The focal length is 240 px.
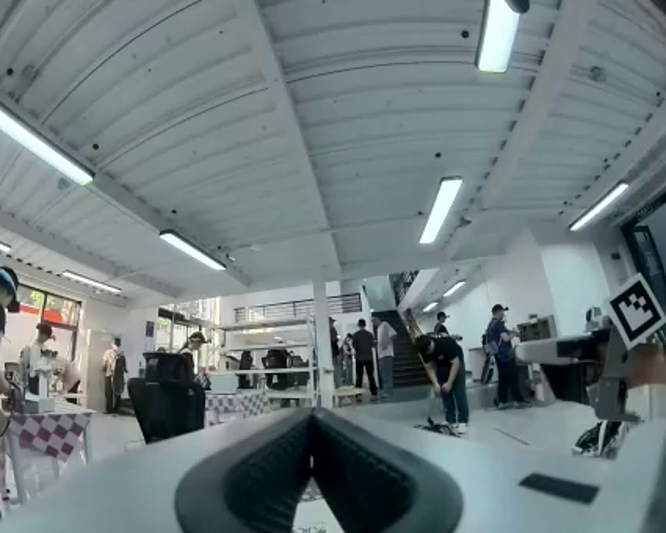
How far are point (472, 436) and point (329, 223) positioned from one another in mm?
3308

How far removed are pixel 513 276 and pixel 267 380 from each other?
5.066 m

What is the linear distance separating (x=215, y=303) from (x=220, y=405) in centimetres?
293.9

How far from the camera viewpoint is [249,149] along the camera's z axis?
1.967m

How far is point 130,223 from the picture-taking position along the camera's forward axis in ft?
7.992

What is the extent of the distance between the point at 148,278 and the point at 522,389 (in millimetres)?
7205

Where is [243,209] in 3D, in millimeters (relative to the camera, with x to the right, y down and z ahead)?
(-1060, -706, 2706)

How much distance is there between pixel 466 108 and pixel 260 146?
71.04 inches

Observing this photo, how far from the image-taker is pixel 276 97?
1.391 metres

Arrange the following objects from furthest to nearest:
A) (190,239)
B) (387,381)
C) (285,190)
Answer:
(387,381), (190,239), (285,190)

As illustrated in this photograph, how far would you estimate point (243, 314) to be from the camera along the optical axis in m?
4.898

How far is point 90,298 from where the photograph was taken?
3490 millimetres

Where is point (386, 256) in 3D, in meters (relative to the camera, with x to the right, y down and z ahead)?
(0.994, -0.198, 4.406)

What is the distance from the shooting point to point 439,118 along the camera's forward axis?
6.056ft

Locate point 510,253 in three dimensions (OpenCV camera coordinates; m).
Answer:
(3.324, -0.313, 3.971)

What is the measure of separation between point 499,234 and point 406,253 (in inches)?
67.07

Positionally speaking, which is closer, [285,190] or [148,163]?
[148,163]

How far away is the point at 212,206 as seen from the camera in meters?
2.558

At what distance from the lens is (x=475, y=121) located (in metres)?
1.858

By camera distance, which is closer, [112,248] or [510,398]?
[112,248]

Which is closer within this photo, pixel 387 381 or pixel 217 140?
pixel 217 140

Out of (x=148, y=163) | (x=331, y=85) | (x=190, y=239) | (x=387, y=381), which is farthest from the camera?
(x=387, y=381)

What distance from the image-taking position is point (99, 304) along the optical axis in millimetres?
3638
